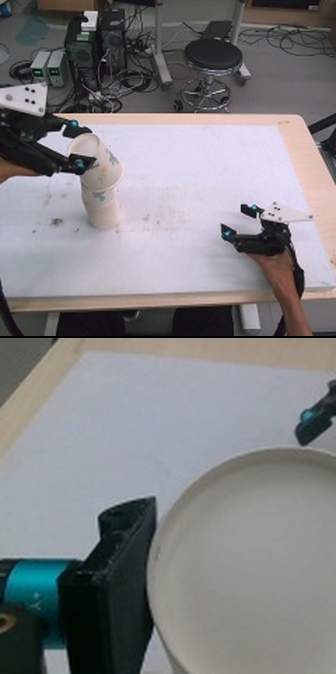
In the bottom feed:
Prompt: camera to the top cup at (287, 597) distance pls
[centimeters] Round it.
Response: The camera is 8 cm from the top cup at (287, 597).

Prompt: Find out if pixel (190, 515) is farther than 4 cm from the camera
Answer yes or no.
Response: yes

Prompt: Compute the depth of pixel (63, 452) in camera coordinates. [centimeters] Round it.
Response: 59 cm.

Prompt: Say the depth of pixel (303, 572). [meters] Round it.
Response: Depth: 0.08 m.

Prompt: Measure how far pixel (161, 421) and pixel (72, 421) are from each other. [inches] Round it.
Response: Just about 4 in.

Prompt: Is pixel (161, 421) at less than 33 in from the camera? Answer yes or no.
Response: yes

